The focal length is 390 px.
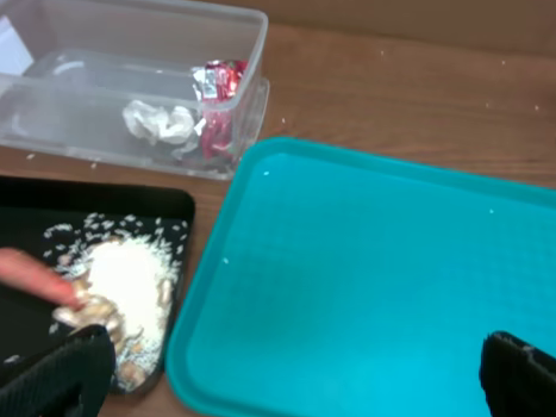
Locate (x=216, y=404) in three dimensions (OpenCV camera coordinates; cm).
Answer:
(-4.8, 15.1, 30.0)

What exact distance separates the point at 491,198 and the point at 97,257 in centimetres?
42.3

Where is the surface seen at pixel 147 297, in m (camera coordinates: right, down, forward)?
(-0.115, 0.078, 0.348)

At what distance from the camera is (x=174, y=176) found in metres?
0.444

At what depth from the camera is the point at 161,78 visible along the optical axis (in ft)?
1.777

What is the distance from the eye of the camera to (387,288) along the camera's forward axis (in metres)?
0.364

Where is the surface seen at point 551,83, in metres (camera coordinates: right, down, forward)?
(0.427, -0.194, 0.576)

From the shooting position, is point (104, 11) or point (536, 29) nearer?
point (104, 11)

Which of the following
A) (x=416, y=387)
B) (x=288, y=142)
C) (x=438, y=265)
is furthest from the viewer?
(x=288, y=142)

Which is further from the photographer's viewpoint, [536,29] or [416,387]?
[536,29]

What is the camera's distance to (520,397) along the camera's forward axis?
0.077 m

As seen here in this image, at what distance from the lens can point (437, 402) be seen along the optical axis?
30.6cm

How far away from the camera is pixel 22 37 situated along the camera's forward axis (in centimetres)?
48.9

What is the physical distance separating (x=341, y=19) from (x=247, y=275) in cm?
47.5

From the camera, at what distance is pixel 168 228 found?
400mm

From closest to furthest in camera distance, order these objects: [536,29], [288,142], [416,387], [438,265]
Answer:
[416,387] < [438,265] < [288,142] < [536,29]

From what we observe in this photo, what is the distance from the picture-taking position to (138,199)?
1.290 ft

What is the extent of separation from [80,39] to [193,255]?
364 millimetres

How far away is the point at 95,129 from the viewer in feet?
1.382

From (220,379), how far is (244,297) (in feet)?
0.238

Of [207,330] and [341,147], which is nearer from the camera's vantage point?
[207,330]

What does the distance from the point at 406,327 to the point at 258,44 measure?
32.4 cm
